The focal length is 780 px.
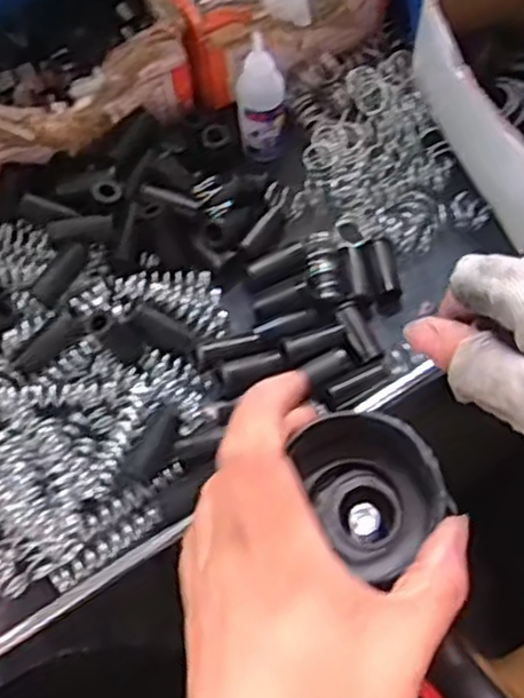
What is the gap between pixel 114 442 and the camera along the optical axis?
1.221 feet

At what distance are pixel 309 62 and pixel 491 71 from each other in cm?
10.6

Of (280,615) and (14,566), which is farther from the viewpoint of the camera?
(14,566)

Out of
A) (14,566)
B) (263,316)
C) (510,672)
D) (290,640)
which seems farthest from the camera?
(510,672)

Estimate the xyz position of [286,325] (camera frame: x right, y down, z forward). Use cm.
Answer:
(1.3, -1.2, 39.0)

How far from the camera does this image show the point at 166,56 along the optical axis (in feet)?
1.322

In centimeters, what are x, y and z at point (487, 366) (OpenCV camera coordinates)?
(8.7, 0.7, 29.5)

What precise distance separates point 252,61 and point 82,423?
0.200 metres

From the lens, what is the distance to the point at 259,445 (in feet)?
0.835

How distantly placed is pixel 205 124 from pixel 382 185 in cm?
10.3

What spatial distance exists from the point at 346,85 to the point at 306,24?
43 millimetres

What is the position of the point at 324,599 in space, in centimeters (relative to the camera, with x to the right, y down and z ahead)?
(2.0, 7.6, 24.4)

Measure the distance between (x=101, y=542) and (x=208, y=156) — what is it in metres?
0.205

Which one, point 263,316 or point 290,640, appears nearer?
point 290,640

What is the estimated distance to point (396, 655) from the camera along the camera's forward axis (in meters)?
0.253

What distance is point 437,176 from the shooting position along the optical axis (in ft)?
1.386

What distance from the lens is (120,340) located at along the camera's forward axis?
386mm

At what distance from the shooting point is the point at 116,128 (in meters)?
0.410

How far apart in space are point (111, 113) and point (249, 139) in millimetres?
77

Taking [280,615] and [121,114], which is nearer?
[280,615]

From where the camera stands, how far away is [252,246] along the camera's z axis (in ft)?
1.343

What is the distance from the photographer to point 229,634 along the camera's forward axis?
25.1cm

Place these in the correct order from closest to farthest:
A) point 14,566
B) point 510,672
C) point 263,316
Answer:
point 14,566 → point 263,316 → point 510,672
